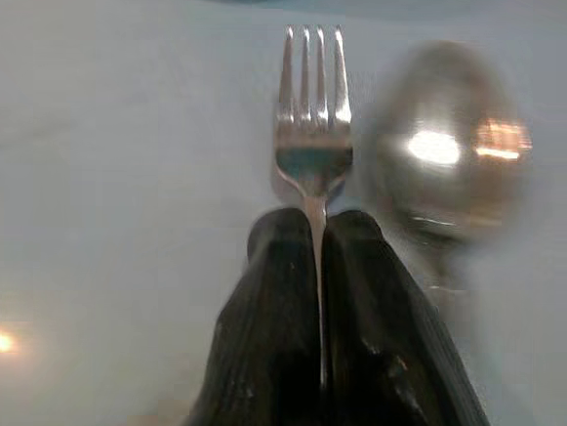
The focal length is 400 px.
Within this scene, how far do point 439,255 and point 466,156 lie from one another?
0.030 meters

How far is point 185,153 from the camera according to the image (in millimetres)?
118

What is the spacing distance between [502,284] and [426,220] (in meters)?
0.023

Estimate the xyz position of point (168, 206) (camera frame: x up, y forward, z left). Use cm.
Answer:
(0.2, 10.9, 3.2)

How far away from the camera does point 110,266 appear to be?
0.102 meters

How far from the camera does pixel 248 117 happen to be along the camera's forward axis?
125 millimetres

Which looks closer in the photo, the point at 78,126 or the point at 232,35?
the point at 78,126

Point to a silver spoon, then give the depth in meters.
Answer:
(452, 144), 0.111 meters

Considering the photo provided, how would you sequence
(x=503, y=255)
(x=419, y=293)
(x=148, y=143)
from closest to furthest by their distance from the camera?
1. (x=419, y=293)
2. (x=503, y=255)
3. (x=148, y=143)

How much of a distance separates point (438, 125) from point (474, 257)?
0.040m

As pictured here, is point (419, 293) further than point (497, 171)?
No

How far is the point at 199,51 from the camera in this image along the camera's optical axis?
150 mm

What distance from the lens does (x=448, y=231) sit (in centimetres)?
10.3

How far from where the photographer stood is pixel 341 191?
11.2 centimetres

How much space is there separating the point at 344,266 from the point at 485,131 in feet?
0.227

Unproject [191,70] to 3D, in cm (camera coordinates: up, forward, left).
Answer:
(5.2, 14.2, 3.4)

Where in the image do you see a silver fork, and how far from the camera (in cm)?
(311, 125), 12.2 cm

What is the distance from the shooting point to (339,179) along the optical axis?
0.367ft

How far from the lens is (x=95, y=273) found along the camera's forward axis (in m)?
0.101
